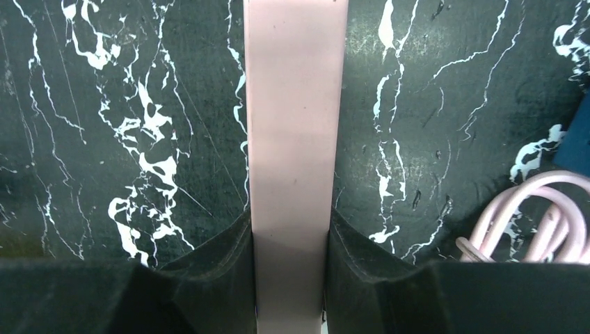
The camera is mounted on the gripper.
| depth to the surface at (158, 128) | 206 millimeters. |
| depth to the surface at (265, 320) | 118 millimeters. |
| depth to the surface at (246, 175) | 212 millimeters. |
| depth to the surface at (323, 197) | 97 millimeters. |
